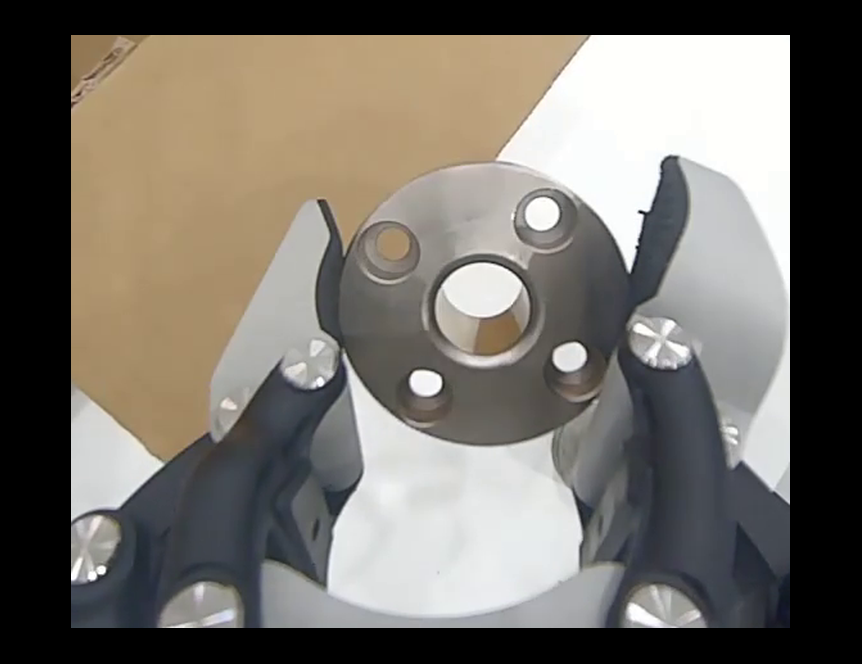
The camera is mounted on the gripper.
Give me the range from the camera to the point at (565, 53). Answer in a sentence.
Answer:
It's 206 mm away.
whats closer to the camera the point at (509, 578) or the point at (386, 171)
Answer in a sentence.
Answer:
The point at (386, 171) is closest.
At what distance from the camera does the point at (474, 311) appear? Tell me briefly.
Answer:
Maybe 365 mm.
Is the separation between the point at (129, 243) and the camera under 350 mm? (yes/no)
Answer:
yes
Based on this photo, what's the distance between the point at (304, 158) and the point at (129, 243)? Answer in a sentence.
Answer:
They're about 59 mm apart.
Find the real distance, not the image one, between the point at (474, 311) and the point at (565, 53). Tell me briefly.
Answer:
Looks like 182 mm.
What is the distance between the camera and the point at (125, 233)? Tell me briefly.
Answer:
Depth: 192 mm.
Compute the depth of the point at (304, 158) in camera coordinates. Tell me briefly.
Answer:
198 mm or so.
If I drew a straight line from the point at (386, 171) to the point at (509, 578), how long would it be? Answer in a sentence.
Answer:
My estimate is 252 mm.
